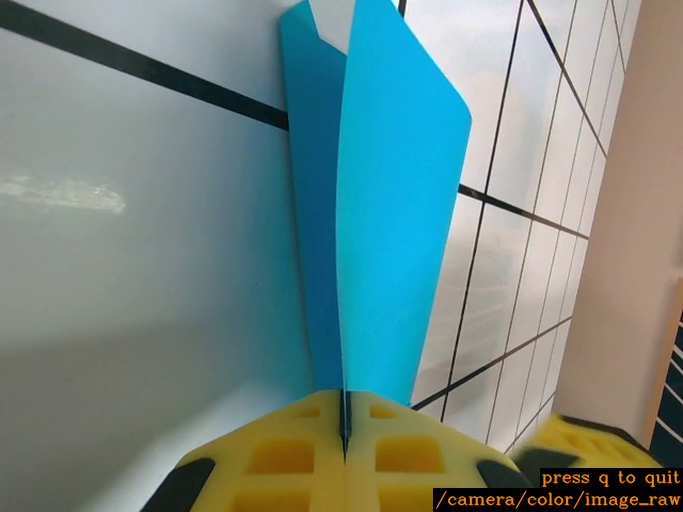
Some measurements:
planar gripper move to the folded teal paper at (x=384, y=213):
right 1.2 cm, up 2.6 cm
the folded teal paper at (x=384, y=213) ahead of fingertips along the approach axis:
5.7 cm
